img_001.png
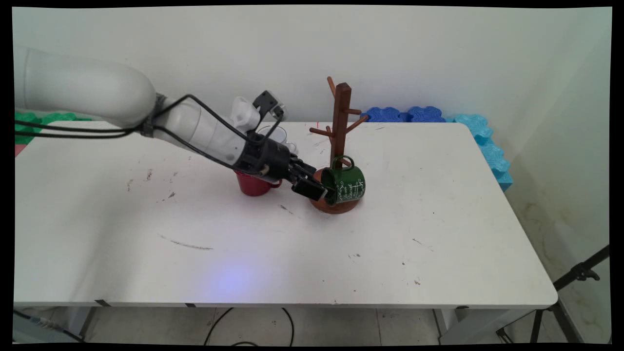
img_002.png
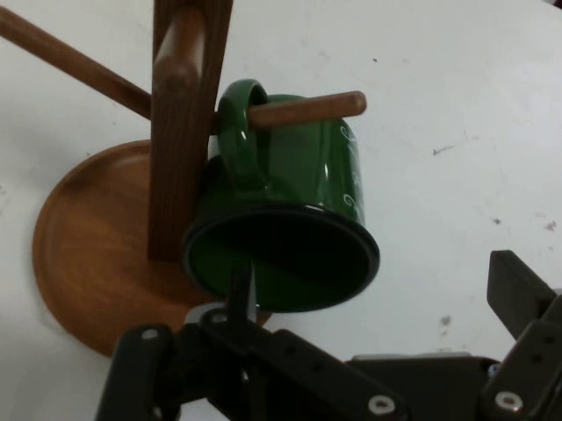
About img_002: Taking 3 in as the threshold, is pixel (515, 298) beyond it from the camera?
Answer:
Yes
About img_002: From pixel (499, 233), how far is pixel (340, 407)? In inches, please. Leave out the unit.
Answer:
13.4
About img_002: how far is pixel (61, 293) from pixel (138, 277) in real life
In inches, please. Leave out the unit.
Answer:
1.6
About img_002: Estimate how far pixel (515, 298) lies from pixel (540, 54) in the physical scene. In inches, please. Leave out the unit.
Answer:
17.4
